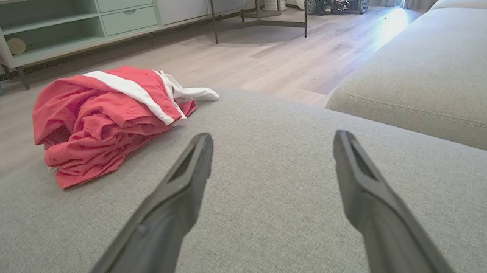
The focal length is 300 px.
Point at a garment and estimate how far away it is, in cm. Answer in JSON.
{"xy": [104, 110], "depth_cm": 37.7}
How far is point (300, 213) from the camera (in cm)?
29.1
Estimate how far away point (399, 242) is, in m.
0.068
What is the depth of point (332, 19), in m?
3.048
